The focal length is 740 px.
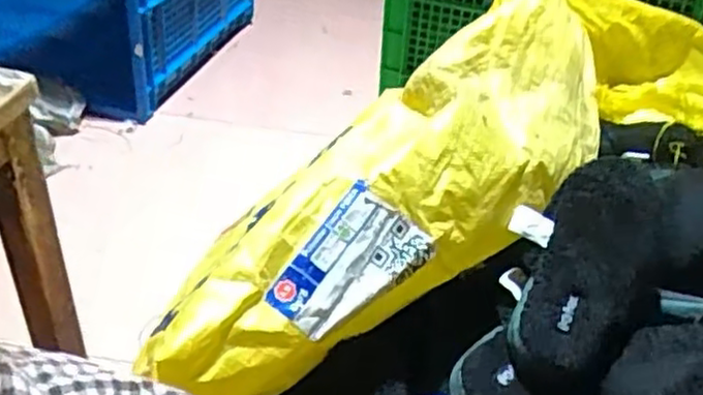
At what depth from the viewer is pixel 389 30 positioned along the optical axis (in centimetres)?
127.9

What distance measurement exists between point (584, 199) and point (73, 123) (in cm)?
104.5

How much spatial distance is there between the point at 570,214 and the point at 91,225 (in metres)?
0.84

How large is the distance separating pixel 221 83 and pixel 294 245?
1.08 metres

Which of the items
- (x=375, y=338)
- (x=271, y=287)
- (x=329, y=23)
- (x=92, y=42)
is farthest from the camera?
(x=329, y=23)

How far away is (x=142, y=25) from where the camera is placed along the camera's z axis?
1359 mm

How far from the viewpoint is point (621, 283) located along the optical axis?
67.3 centimetres

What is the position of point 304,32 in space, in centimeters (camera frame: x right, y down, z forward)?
(-11.8, -41.6, 186.0)

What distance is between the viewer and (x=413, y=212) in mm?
626

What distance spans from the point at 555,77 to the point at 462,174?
0.18 meters

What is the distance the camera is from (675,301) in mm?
698

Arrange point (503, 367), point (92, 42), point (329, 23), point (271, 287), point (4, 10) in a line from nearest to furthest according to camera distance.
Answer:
point (271, 287) → point (503, 367) → point (92, 42) → point (4, 10) → point (329, 23)

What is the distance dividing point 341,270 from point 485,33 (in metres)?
0.31

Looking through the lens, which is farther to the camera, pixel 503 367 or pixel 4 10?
pixel 4 10

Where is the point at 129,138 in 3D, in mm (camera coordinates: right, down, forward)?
(-419, -113, 1415)

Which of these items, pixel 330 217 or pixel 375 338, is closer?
pixel 330 217

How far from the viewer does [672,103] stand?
0.88m

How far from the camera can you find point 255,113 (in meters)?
1.54

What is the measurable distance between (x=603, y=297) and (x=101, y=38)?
1.10m

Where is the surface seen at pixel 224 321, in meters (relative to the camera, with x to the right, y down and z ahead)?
(-0.094, 0.091, 0.553)

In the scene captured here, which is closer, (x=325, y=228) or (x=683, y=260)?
(x=325, y=228)

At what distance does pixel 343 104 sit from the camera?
155.8 centimetres

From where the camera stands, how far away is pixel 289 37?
1.85 meters
